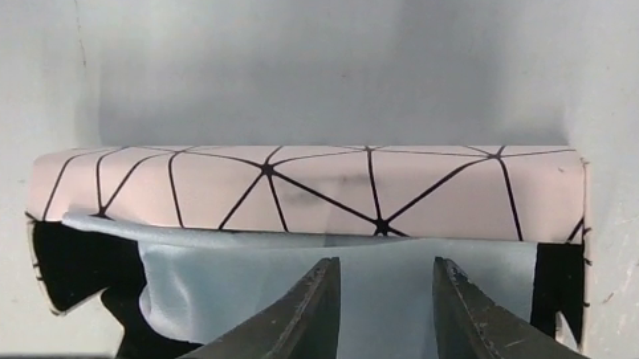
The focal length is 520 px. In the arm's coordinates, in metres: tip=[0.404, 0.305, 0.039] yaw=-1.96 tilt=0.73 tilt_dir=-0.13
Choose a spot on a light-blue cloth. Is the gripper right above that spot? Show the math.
Light-blue cloth: at (251, 281)
Going straight down, the gripper lands at: (385, 270)
Error right in the image ≈ -0.044 m
Error up in the image ≈ -0.007 m
Image right, in the arm's axes = (cos(yaw), sin(yaw)) = (cos(-1.96), sin(-1.96)) = (-0.379, -0.925)
Image up, in the arm's axes = (-sin(yaw), cos(yaw)) = (0.925, -0.379)
Move = error right × image right + error up × image up = -0.044 × (-0.379, -0.925) + (-0.007) × (0.925, -0.379) = (0.010, 0.043) m
Goal = tip + move = (0.404, 0.305) + (0.010, 0.043) = (0.414, 0.348) m
Distance to move = √(0.010² + 0.043²) = 0.044 m
Lined up (within 0.02 m)? 0.044 ≥ 0.02, so no
